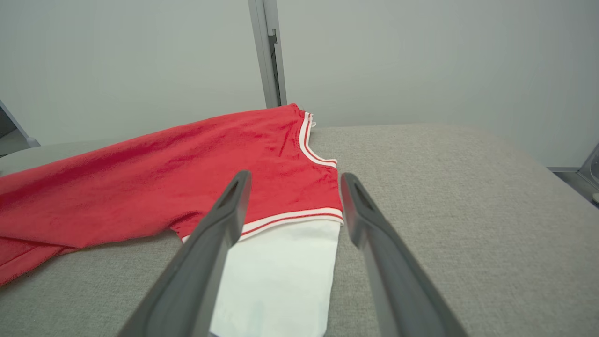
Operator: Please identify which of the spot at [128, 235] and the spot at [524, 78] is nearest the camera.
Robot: The spot at [128, 235].
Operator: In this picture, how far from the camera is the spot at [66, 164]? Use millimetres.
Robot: Around 261 millimeters.
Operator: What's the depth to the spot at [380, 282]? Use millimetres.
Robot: Around 67 millimeters.
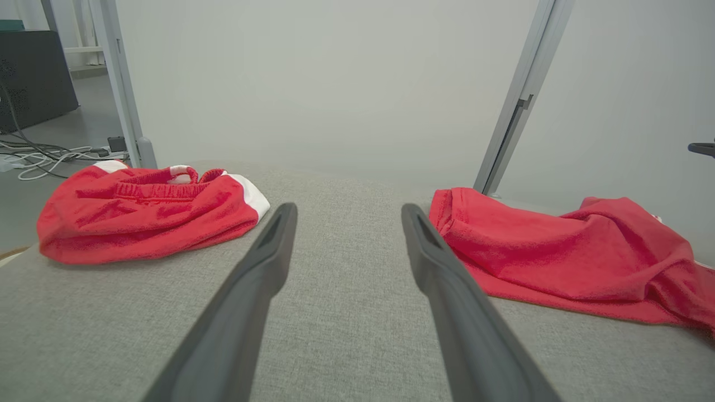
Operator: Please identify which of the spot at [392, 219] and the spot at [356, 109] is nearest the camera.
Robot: The spot at [392, 219].
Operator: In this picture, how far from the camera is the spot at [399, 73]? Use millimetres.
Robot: Around 638 millimeters.
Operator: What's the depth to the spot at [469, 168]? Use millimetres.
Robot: Around 719 millimeters.
